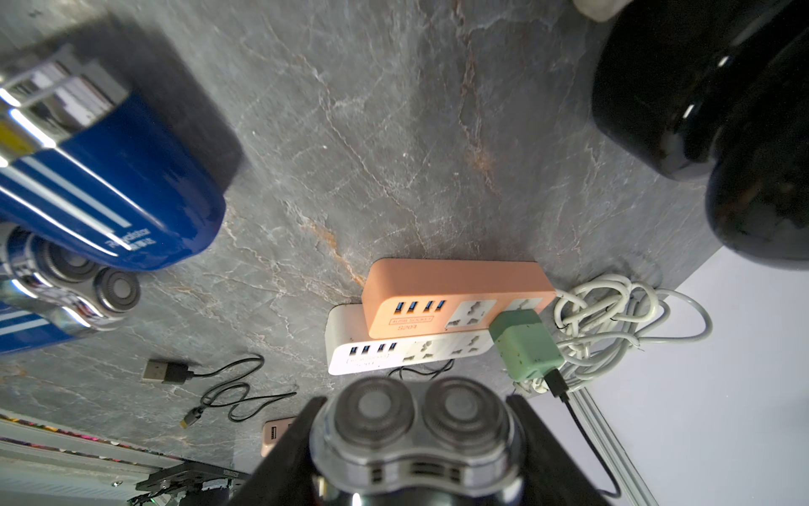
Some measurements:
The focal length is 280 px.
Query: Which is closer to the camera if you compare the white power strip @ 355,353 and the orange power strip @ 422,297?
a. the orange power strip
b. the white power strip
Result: a.
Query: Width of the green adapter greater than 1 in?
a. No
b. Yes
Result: b.
